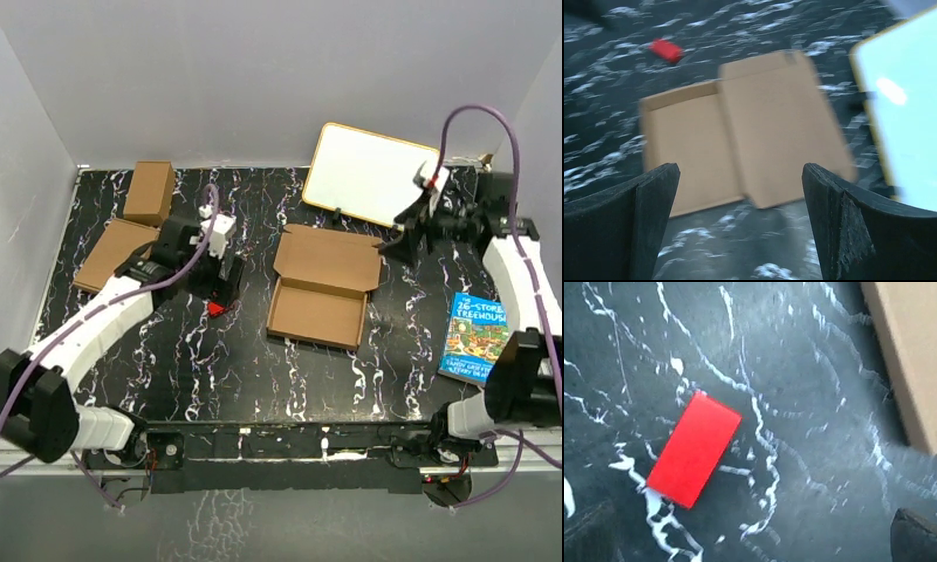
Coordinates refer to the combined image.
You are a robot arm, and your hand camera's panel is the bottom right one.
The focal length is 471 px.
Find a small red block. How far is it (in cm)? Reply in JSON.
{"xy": [693, 449], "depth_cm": 25.1}
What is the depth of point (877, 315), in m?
0.246
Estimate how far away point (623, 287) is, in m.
0.250
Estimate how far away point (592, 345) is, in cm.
25.2
